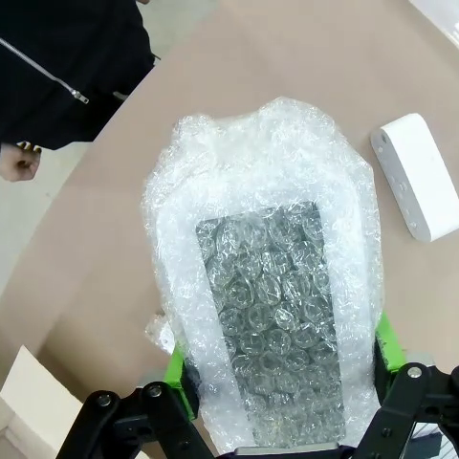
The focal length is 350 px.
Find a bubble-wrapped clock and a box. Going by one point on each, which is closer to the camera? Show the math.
Bubble-wrapped clock: pixel (262, 209), depth ≈ 10.3 cm
Box: pixel (1, 430), depth ≈ 42.9 cm
Depths: 10.3 < 42.9
Closer to the camera: bubble-wrapped clock
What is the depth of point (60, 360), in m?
0.434
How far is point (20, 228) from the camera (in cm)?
134.2
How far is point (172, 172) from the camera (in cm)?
10.3
